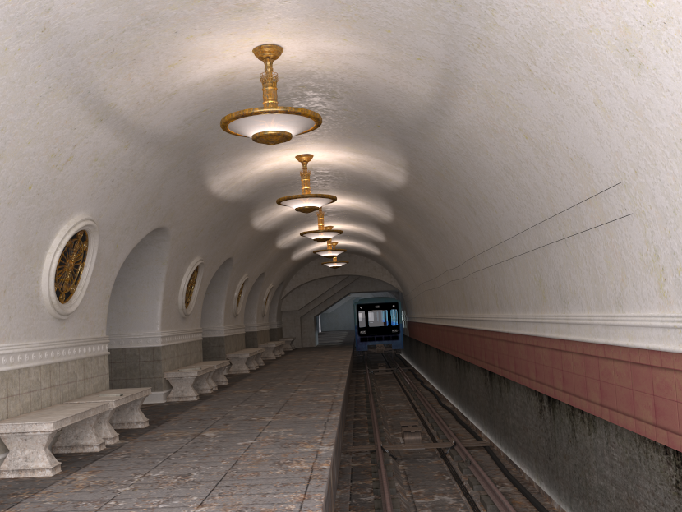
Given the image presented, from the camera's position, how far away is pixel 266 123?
22.6ft

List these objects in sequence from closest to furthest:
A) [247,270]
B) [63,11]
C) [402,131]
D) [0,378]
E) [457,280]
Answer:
[63,11] < [0,378] < [402,131] < [457,280] < [247,270]

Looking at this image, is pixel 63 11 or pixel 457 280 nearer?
pixel 63 11

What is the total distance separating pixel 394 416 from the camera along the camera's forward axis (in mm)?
17580

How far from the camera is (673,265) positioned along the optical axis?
4.88 m

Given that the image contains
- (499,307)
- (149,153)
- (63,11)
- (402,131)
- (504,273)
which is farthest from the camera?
(499,307)

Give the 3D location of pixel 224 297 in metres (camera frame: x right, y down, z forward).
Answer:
(-2.98, 1.05, 18.53)

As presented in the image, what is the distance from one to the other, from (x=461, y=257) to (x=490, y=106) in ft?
21.8

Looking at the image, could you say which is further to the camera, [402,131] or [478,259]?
[478,259]

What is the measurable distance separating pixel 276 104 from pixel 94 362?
443 centimetres

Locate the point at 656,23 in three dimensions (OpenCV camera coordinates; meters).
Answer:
(1.64, -1.21, 3.89)

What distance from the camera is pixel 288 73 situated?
8.01 metres

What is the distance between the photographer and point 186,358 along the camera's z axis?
14386 mm

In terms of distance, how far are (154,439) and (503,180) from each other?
4.99 m

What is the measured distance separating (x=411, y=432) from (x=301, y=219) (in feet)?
24.5

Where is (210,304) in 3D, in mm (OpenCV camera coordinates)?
(-3346, 1245, 18582)

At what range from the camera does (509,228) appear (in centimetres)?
897

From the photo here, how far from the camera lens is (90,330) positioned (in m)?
9.29

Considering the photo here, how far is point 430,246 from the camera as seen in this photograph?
16.1 meters

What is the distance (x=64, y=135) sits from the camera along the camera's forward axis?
6.81m

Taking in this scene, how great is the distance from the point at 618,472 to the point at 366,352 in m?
27.9

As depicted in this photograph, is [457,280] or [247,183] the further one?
[457,280]

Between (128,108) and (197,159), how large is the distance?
9.06 ft
